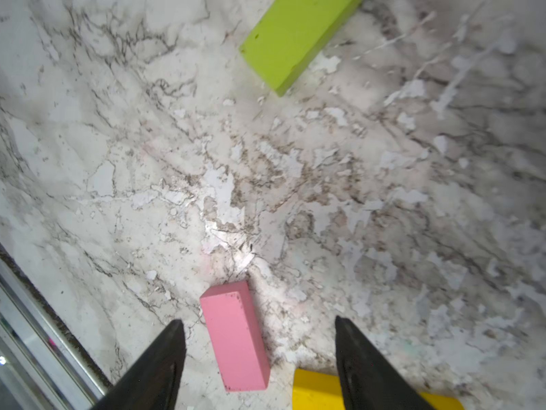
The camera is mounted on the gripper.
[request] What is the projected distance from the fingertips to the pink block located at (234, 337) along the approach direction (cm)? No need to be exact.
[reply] 3 cm more.
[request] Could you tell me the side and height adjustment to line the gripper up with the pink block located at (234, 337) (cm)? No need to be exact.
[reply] 1 cm left and 4 cm down in the gripper frame.
